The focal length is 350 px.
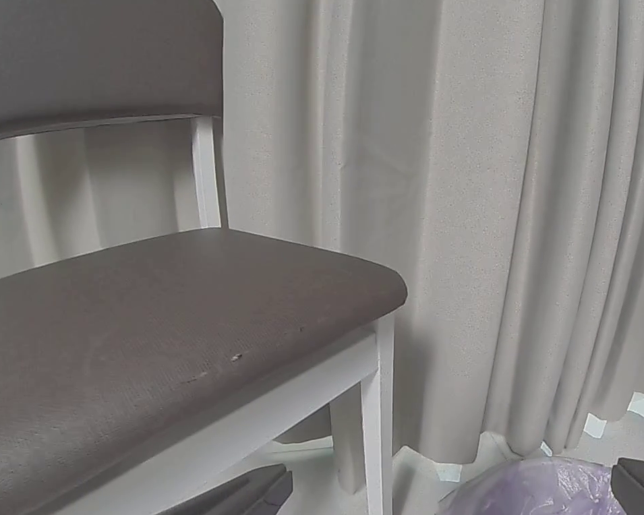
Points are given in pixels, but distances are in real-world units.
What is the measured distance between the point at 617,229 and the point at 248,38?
0.583 metres

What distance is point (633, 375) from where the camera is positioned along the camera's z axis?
52.3 centimetres

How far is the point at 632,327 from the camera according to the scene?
0.499 metres

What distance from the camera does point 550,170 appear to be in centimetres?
44.6

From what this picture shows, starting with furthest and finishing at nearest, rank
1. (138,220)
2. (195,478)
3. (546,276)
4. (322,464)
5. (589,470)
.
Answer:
(322,464) → (138,220) → (546,276) → (589,470) → (195,478)

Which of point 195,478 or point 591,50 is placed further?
point 591,50

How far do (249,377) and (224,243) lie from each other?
0.268 m

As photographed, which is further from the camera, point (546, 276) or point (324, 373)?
point (546, 276)

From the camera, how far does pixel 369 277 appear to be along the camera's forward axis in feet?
0.995

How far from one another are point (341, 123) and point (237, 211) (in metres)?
0.231

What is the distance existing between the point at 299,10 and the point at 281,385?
467 mm

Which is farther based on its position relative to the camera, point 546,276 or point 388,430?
point 546,276

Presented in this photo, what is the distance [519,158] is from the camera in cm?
38.9

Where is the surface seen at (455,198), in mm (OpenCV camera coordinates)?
(178, -85, 455)

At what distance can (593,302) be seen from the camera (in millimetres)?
418

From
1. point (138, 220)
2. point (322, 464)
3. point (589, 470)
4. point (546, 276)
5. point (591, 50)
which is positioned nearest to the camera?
point (589, 470)

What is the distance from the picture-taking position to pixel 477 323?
1.537ft

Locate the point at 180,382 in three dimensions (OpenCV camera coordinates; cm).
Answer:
(-7.5, 6.1, 17.6)

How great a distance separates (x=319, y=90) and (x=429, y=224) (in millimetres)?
238

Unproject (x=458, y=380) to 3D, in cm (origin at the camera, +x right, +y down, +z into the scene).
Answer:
(20.9, 19.7, 50.5)

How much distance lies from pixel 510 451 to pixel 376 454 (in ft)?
1.316

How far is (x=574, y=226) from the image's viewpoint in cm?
40.7

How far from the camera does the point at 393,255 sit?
47.0 centimetres
